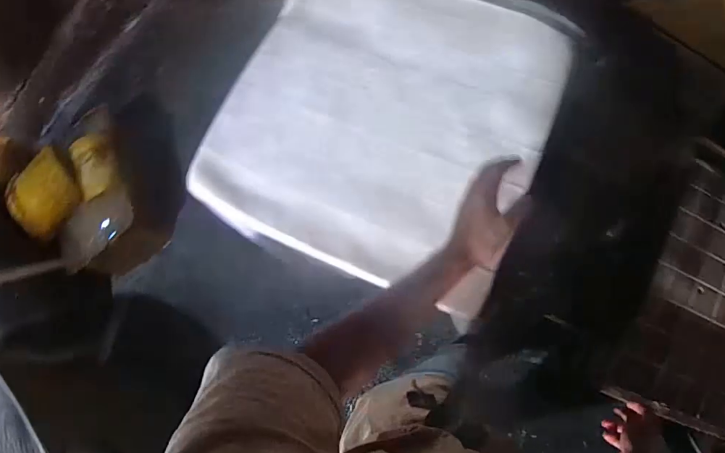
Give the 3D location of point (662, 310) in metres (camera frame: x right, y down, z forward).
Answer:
(0.558, 0.185, 0.711)

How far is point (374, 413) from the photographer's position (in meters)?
0.529

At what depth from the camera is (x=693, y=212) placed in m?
0.717

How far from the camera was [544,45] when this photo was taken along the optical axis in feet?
2.095

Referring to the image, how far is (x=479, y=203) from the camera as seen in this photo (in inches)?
19.15

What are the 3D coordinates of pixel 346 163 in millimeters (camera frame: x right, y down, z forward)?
(-25, -95, 683)

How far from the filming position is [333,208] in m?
0.671

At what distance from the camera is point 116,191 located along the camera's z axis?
53.40 inches

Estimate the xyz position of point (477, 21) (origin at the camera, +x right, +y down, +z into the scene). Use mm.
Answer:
(179, -336, 660)

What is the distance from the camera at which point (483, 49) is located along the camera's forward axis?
0.655 metres

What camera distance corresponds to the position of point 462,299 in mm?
584

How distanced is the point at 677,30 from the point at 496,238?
1325 millimetres

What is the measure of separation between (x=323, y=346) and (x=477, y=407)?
1.070m

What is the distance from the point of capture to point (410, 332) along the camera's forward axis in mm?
458
